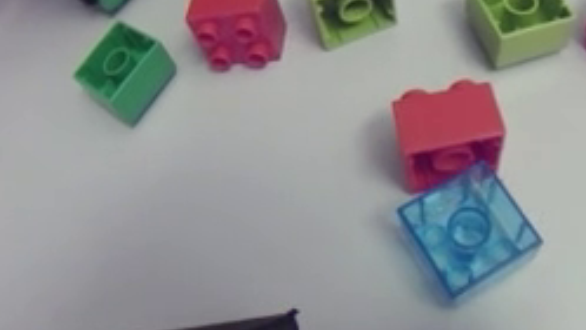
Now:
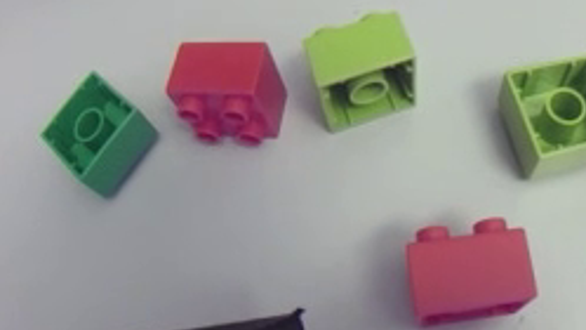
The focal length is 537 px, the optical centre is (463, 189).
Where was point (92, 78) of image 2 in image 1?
[118, 26]
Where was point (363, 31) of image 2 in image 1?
out of view
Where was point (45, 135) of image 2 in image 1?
[77, 75]
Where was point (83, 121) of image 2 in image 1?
[111, 59]
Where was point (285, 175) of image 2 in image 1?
[289, 86]
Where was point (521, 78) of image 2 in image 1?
out of view
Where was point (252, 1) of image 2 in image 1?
out of view
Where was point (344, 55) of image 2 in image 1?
out of view
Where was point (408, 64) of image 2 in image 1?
out of view
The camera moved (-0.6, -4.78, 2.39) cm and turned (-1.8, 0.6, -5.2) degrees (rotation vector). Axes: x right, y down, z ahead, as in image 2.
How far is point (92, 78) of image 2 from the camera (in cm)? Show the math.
In image 1: (118, 26)
Lens distortion: too large to triangulate
Depth by eye ≈ 15.8 cm
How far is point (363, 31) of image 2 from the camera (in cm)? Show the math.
In image 1: out of view, so can't triangulate
Depth by eye ≈ 15.8 cm
